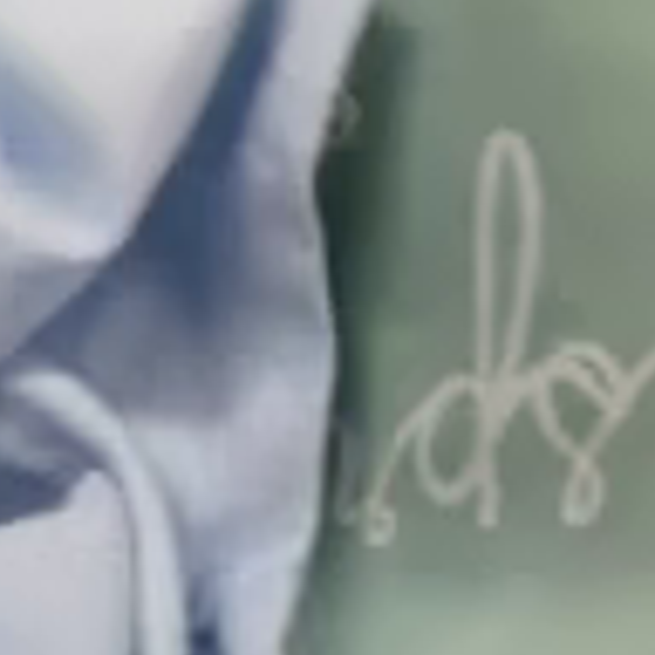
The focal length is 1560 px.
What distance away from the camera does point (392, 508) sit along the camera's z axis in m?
0.214

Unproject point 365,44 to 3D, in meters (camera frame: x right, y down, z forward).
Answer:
(0.004, -0.035, 0.202)

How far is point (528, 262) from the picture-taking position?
0.196 m

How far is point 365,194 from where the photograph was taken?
20.6 centimetres

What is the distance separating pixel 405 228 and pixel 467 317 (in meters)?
0.014

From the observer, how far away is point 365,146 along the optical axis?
0.204 m

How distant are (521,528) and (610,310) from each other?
1.23 inches

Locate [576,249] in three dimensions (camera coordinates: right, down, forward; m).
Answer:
(0.029, -0.009, 0.193)

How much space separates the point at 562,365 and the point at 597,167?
0.079ft

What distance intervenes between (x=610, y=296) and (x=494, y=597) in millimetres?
44

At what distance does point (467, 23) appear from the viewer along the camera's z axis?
194 millimetres

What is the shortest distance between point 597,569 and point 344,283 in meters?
0.049

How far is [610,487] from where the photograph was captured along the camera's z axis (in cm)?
19.8

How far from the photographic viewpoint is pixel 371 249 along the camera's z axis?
0.678 ft

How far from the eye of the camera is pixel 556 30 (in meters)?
0.188

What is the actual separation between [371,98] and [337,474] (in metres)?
0.050

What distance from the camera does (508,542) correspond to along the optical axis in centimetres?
20.6

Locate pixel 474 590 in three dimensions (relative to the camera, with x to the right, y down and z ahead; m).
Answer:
(0.020, 0.035, 0.210)
